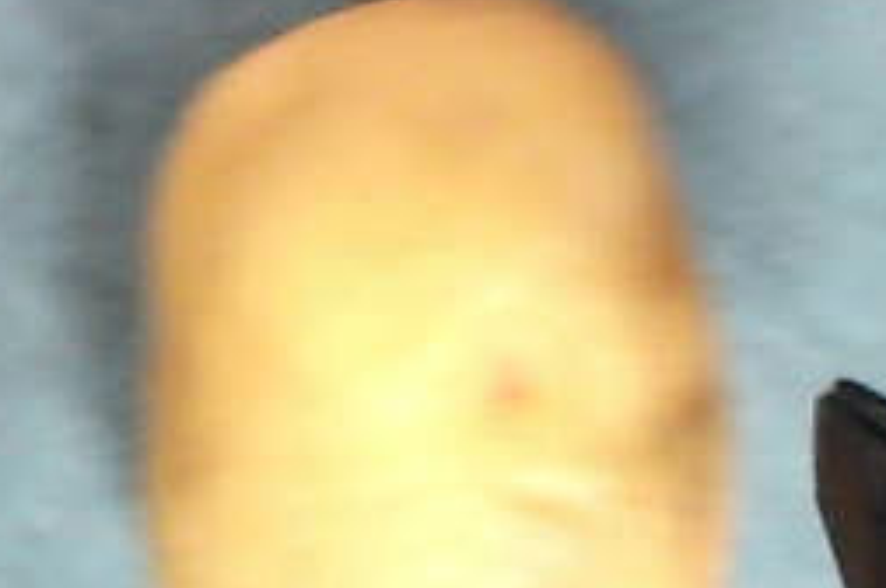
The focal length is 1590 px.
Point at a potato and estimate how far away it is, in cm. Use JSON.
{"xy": [435, 407], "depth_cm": 13.7}
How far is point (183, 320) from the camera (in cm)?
14.6
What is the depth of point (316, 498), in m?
0.138
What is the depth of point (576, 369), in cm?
13.8
